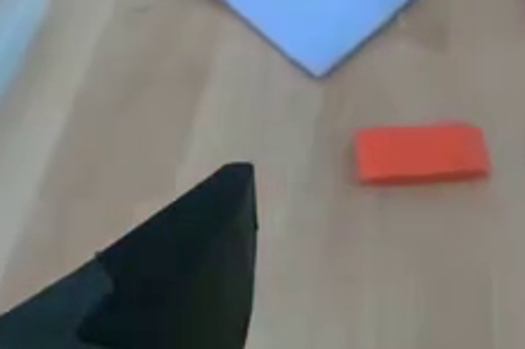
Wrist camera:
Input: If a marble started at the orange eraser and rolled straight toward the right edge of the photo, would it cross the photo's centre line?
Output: no
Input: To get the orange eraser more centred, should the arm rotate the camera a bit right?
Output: yes
